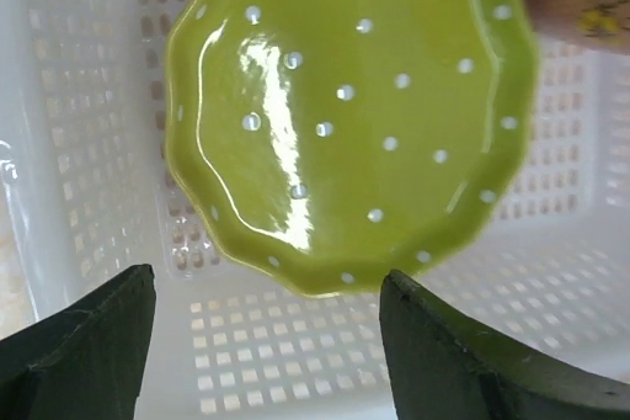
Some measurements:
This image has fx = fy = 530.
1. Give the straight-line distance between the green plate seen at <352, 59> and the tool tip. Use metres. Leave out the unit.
0.153
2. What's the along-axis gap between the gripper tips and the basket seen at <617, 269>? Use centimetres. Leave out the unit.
9.2
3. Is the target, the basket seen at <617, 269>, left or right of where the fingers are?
right
